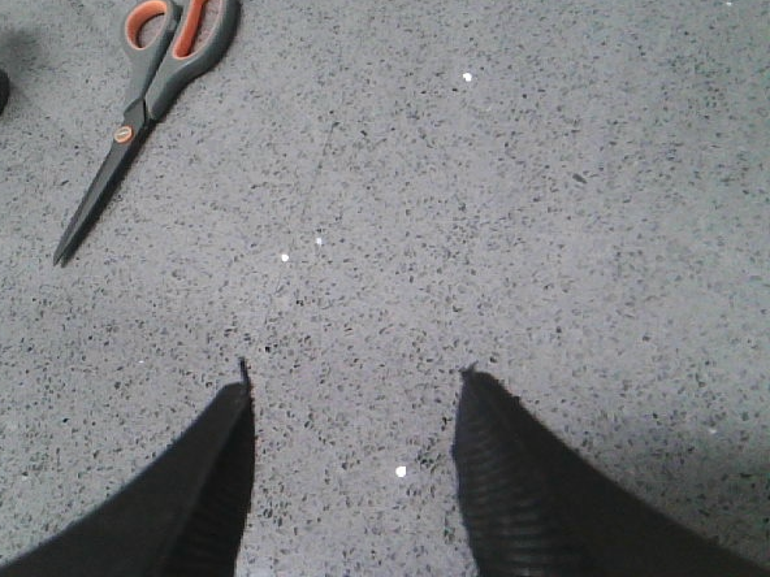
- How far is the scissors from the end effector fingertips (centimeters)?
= 31.6
